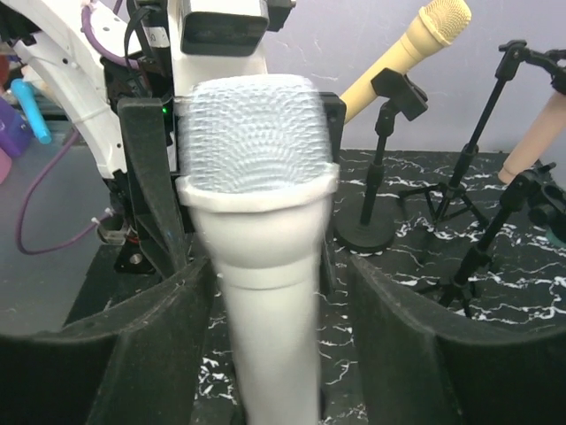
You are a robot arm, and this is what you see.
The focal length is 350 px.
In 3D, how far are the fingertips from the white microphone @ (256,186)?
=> I estimate 5.4 cm.
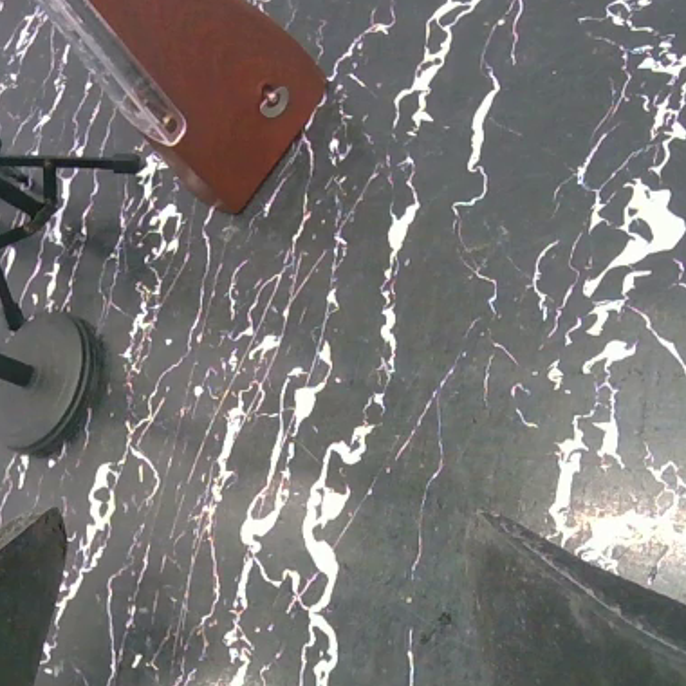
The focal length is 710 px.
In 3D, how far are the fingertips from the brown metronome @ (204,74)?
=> I estimate 34.0 cm.
